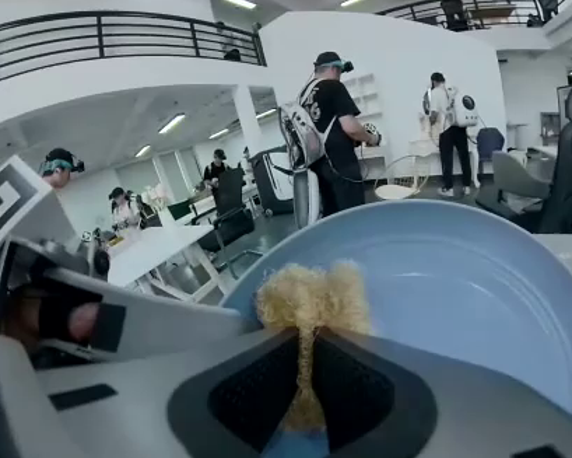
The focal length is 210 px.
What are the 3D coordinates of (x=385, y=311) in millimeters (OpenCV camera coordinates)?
(68, 58, 131)

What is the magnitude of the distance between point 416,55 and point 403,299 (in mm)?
3758

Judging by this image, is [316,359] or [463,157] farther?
[463,157]

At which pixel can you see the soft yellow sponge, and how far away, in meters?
(309,300), 0.105 meters

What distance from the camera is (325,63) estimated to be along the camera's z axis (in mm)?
1105

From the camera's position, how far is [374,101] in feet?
9.154

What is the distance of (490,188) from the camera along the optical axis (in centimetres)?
208.5

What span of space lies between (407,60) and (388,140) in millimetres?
1286

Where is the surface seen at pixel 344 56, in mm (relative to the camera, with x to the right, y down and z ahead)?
(883, -2757, 2686)

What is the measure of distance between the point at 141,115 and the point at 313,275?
4.780m

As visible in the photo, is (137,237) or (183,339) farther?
(137,237)

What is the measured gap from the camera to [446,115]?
1996mm

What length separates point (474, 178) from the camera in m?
2.285

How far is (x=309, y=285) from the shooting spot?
0.108 m

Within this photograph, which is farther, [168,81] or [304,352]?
[168,81]

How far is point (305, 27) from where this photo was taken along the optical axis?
2.732 meters

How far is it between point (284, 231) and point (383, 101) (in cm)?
251.2

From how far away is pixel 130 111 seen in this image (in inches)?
117.08
